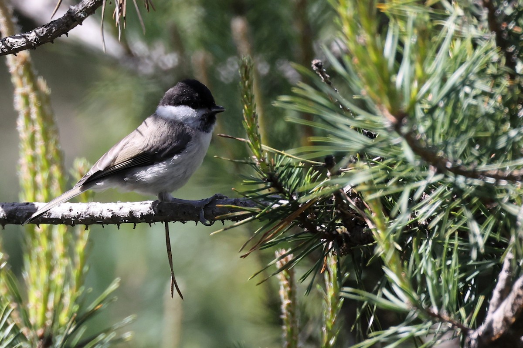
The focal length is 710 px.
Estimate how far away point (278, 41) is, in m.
0.375
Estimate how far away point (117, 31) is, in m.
0.388
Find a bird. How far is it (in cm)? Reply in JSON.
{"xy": [156, 149], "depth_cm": 36.3}
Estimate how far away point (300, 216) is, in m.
0.232
